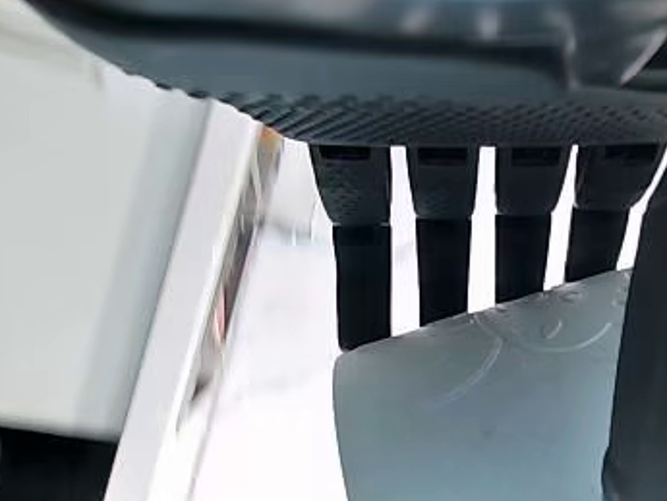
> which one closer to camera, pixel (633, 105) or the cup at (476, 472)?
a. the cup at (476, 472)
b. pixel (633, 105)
b.
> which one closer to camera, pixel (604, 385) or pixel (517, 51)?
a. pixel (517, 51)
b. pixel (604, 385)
a.
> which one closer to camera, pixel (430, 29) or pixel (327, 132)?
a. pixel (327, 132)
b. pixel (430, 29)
b.
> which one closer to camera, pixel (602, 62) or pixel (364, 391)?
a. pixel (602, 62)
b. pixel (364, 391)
a.
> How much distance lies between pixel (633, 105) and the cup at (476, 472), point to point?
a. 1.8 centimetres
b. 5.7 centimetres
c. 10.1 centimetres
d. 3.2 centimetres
b.
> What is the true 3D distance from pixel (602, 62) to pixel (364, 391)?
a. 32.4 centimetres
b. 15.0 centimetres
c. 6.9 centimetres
c.
